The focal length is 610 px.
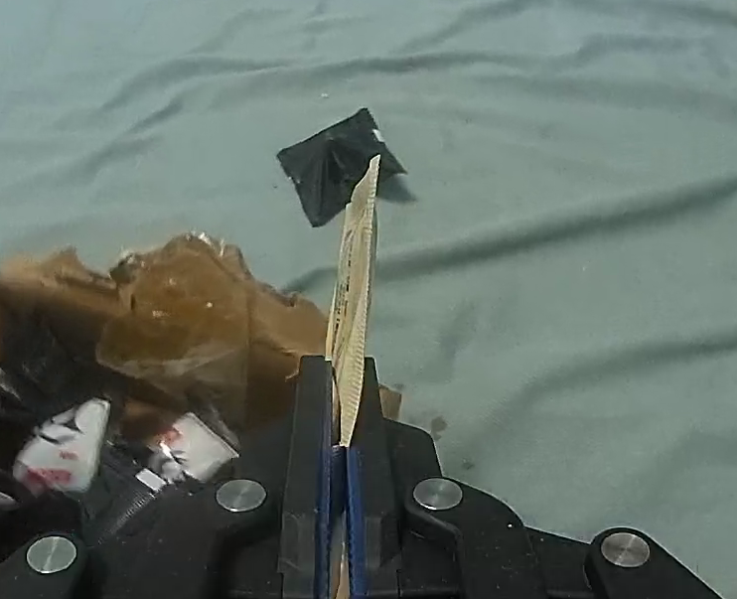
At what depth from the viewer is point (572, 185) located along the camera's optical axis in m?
0.278

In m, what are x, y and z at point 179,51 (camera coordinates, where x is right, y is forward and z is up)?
(-0.135, 0.404, 0.176)

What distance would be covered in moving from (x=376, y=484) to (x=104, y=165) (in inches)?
10.56

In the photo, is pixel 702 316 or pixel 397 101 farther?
pixel 397 101

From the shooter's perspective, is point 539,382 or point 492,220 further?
point 492,220

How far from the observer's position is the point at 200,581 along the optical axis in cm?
6.5

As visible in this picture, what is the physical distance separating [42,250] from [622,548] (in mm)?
249

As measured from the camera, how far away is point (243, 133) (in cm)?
32.0

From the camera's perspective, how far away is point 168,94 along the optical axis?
0.358 meters

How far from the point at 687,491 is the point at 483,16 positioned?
38.1cm

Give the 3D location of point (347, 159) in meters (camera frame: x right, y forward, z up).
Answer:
(-0.009, 0.267, 0.061)

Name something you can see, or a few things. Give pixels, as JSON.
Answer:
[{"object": "flat tan sachet", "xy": [357, 279]}]

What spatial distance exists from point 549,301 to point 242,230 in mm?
126

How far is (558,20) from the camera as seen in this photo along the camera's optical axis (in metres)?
0.427

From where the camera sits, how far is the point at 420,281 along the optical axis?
0.229 m

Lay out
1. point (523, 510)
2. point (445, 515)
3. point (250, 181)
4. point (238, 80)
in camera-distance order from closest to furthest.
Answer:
point (445, 515) < point (523, 510) < point (250, 181) < point (238, 80)

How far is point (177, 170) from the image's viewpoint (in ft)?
0.959

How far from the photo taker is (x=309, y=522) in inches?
3.08
